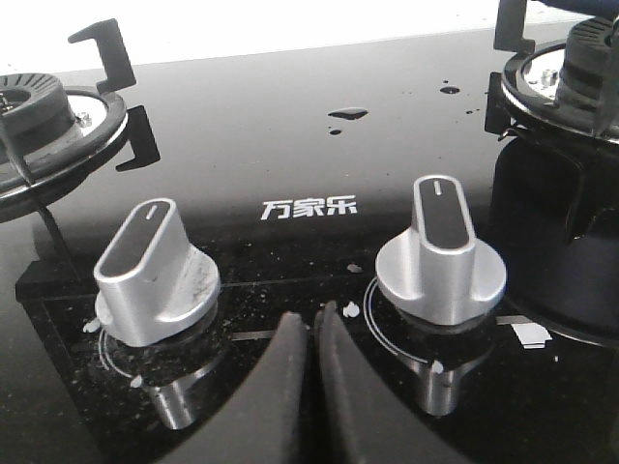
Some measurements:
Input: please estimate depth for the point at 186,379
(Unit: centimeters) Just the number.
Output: 15
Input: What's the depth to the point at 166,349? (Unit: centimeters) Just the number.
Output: 16
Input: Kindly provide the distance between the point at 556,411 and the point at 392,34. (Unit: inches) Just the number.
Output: 19
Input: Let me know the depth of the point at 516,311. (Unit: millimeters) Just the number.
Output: 161
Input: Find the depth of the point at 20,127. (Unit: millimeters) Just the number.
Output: 287
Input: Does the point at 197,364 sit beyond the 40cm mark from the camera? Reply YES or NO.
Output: NO.
